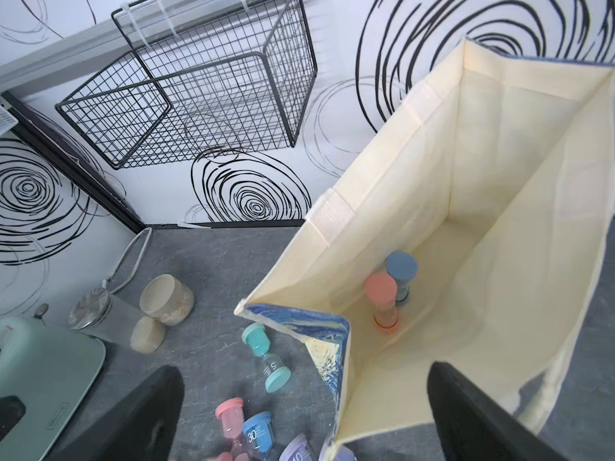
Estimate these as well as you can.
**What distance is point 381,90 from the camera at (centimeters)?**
39.8 centimeters

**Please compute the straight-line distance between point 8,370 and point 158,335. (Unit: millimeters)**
207 millimeters

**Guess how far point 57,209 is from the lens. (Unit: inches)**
25.0 inches

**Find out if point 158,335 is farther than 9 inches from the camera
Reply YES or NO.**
YES

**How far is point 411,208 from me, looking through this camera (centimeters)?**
35.9 centimeters

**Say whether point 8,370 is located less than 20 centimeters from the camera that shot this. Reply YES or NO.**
NO

